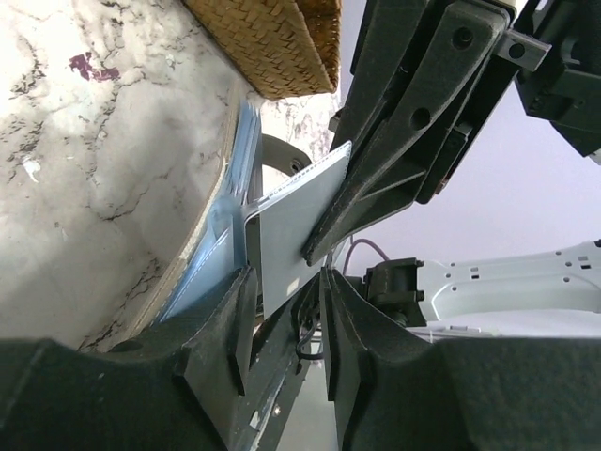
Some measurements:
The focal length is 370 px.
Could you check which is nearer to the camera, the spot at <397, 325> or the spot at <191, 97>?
spot at <397, 325>
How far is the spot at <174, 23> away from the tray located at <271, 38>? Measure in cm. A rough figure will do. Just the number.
6
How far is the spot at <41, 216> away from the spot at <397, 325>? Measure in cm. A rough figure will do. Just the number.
13
